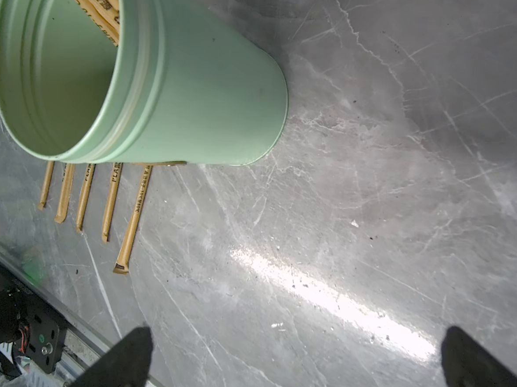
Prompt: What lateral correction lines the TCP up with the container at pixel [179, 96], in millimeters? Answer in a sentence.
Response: Measured sideways from the fingers, the position of the container at pixel [179, 96] is 53 mm to the left.

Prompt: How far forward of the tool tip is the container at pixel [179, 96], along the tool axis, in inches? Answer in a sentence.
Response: The approach-axis offset between the TCP and the container at pixel [179, 96] is 3.2 in.

